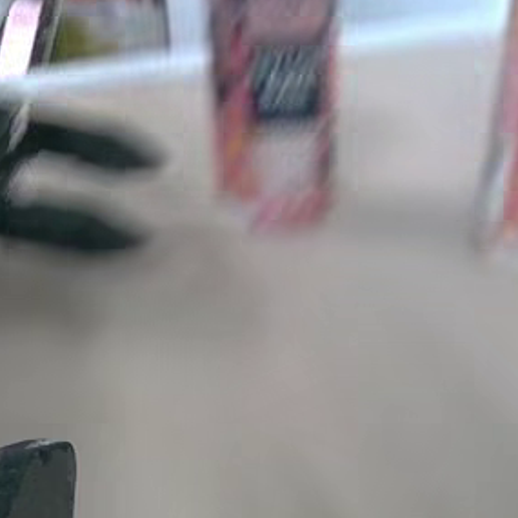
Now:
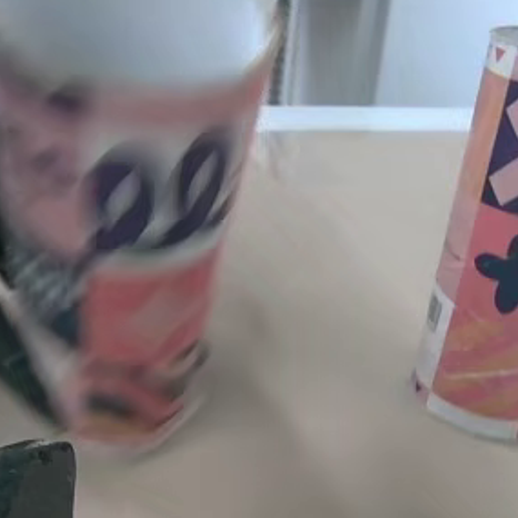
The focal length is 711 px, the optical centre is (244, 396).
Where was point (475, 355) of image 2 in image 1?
out of view
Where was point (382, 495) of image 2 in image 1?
[485, 309]
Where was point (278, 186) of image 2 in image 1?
hidden
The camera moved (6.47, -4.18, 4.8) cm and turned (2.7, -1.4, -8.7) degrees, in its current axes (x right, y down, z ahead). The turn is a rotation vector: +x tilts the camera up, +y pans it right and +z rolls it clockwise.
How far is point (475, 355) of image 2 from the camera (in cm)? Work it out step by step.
Match in image 1: out of view, so can't triangulate
Estimated depth ≈ 27.3 cm
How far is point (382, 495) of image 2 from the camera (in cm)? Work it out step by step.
Match in image 1: (485, 309)
Lens distortion: small
With the camera's turn undone = (485, 309) rotated by (-2.7, 1.4, 8.7) degrees = (512, 381)
Disparity in x = 512 − 382 = 130 px
Pixels from centre = 512 − 244 = 268 px
Depth = (focal length × move right − pixels from centre × move ahead) ÷ disparity = (711 × 6.47 − 268 × 4.8) ÷ 130 = (4600.17 − 1286.4) ÷ 130 = 3313.77 ÷ 130 = 25.5 cm
